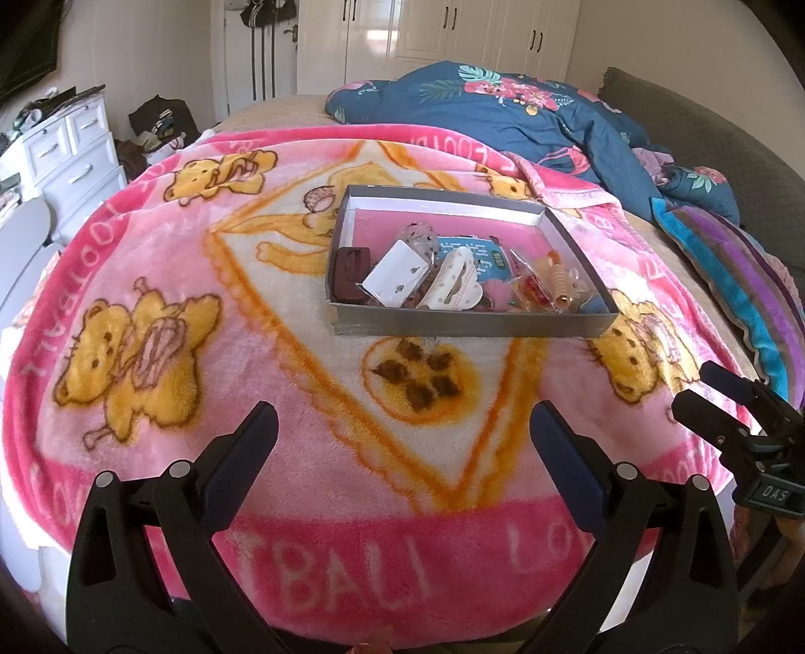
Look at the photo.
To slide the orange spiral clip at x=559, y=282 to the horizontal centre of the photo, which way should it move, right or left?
left
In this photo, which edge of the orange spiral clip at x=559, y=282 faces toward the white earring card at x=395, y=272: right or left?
left
